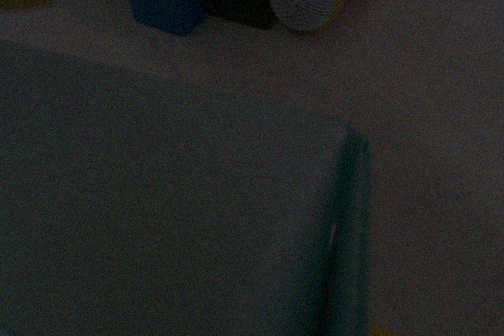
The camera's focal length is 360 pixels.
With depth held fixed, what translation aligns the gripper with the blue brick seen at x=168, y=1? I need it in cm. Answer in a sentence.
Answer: To aim the arm at the blue brick seen at x=168, y=1, jog it 7.9 centimetres left and 8.3 centimetres up.
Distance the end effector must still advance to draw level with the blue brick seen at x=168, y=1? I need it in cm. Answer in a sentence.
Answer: The blue brick seen at x=168, y=1 lies ahead of the gripper tips, along the gripper axis, by 19.1 centimetres.
